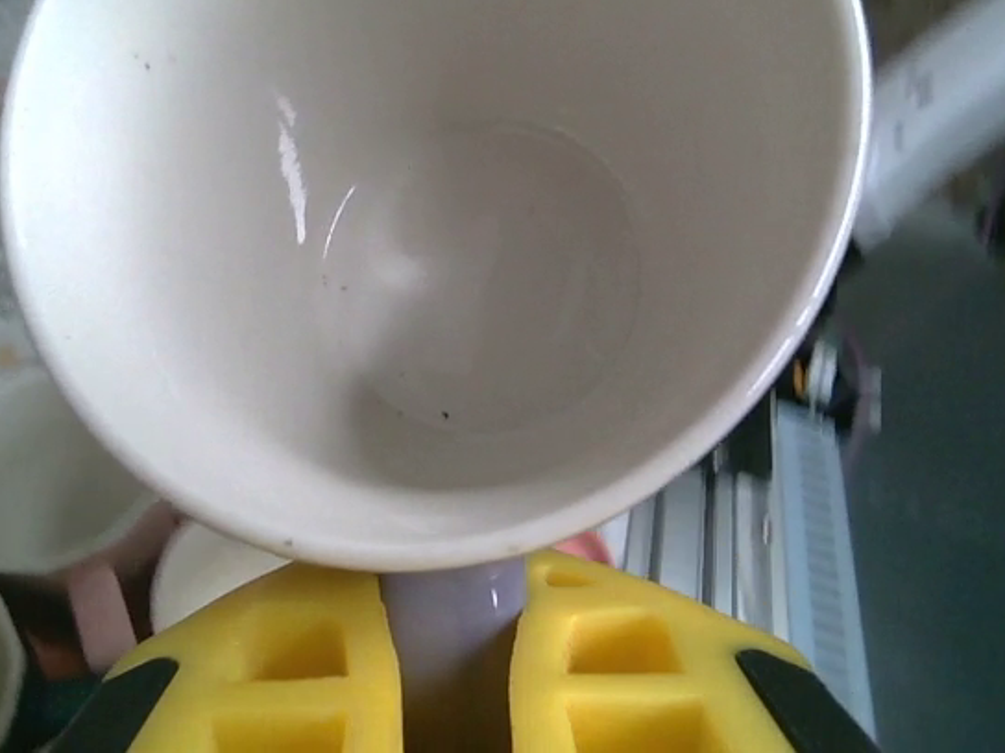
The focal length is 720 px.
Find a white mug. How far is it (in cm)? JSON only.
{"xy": [431, 189], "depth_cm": 12.8}
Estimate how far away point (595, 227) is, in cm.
11.9
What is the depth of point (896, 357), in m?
0.541
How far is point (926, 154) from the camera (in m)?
0.365
